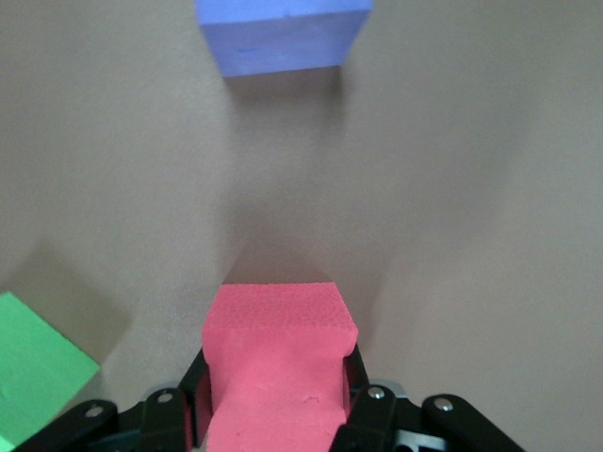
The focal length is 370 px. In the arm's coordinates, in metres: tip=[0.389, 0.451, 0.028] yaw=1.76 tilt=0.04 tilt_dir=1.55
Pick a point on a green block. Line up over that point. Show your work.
Green block: pixel (33, 377)
Where the gripper would land: (279, 360)
Error right in the image ≈ -0.103 m
Error up in the image ≈ -0.002 m
Image right, in the arm's axes = (cos(yaw), sin(yaw)) = (cos(1.76), sin(1.76)) = (-0.188, 0.982)
Image up, in the arm's axes = (-sin(yaw), cos(yaw)) = (-0.982, -0.188)
Move = error right × image right + error up × image up = -0.103 × (-0.188, 0.982) + (-0.002) × (-0.982, -0.188) = (0.021, -0.101) m
Goal = tip + move = (0.389, 0.451) + (0.021, -0.101) = (0.410, 0.350) m
Distance to move = √(0.021² + (-0.101)²) = 0.103 m
Lined up before the move (within 0.02 m)? 0.103 ≥ 0.02, so no
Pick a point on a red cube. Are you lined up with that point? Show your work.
Red cube: pixel (275, 363)
Where the gripper would land: (279, 360)
Error right in the image ≈ -0.001 m
Error up in the image ≈ 0.011 m
Image right, in the arm's axes = (cos(yaw), sin(yaw)) = (cos(1.76), sin(1.76)) = (-0.188, 0.982)
Image up, in the arm's axes = (-sin(yaw), cos(yaw)) = (-0.982, -0.188)
Move = error right × image right + error up × image up = -0.001 × (-0.188, 0.982) + 0.011 × (-0.982, -0.188) = (-0.011, -0.003) m
Goal = tip + move = (0.389, 0.451) + (-0.011, -0.003) = (0.378, 0.448) m
Distance to move = √((-0.011)² + (-0.003)²) = 0.011 m
Lined up (within 0.02 m)? 0.011 < 0.02, so yes
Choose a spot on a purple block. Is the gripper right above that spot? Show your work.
Purple block: pixel (283, 33)
Where the gripper would land: (279, 360)
Error right in the image ≈ 0.004 m
Error up in the image ≈ 0.136 m
Image right, in the arm's axes = (cos(yaw), sin(yaw)) = (cos(1.76), sin(1.76)) = (-0.188, 0.982)
Image up, in the arm's axes = (-sin(yaw), cos(yaw)) = (-0.982, -0.188)
Move = error right × image right + error up × image up = 0.004 × (-0.188, 0.982) + 0.136 × (-0.982, -0.188) = (-0.134, -0.022) m
Goal = tip + move = (0.389, 0.451) + (-0.134, -0.022) = (0.255, 0.429) m
Distance to move = √((-0.134)² + (-0.022)²) = 0.136 m
Lined up (within 0.02 m)? 0.136 ≥ 0.02, so no
